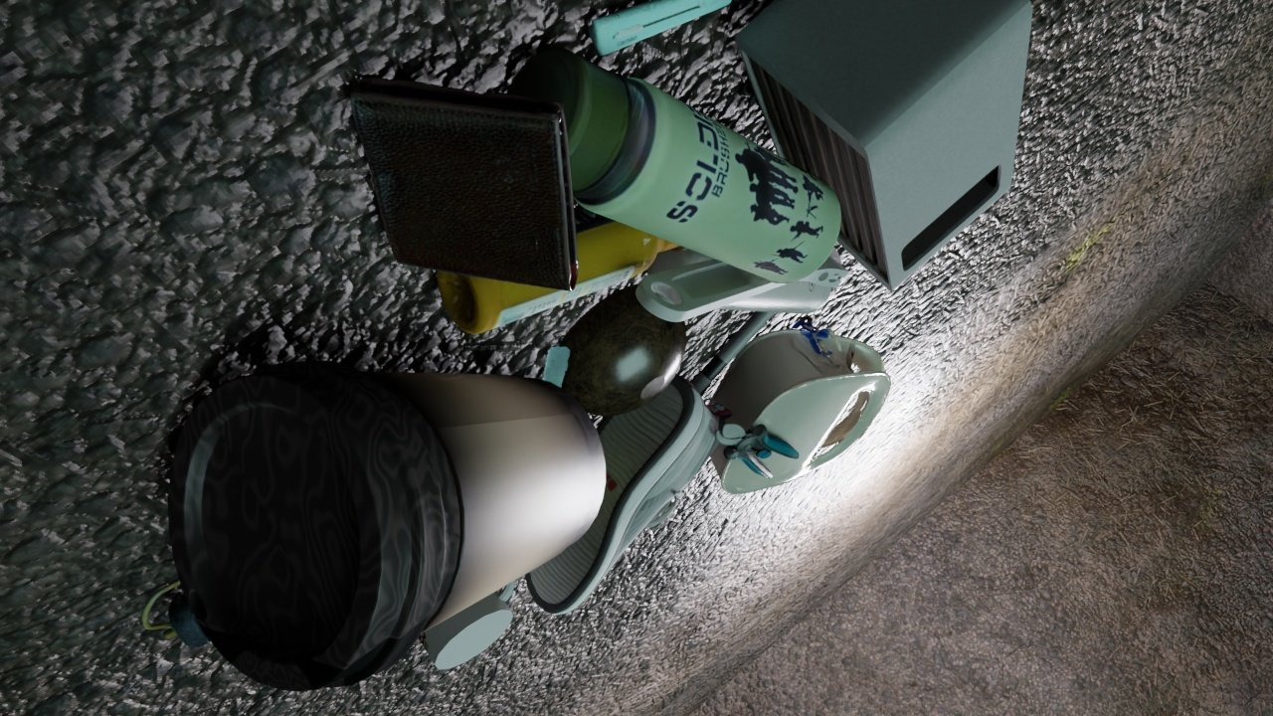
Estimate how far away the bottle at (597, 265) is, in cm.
57.6
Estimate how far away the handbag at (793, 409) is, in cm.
98.0
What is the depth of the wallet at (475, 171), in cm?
45.2
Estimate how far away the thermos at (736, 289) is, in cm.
75.0
